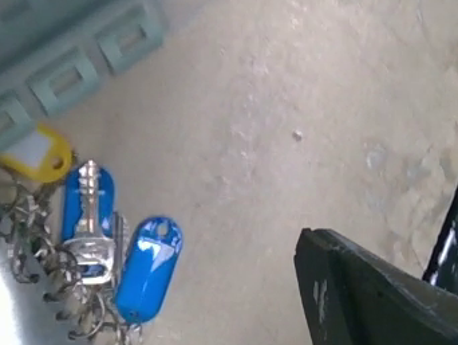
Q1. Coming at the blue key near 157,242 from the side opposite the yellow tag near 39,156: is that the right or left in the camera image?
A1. right

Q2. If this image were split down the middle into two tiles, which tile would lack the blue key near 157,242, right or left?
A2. right

